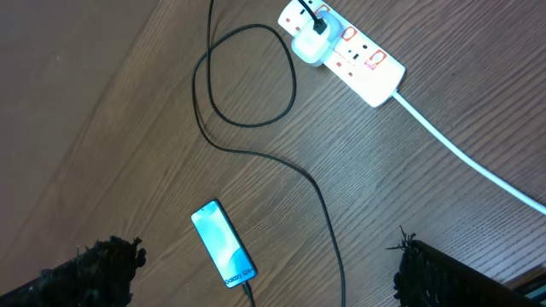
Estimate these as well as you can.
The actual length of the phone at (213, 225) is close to 16 cm.
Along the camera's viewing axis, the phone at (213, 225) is 53 cm out.
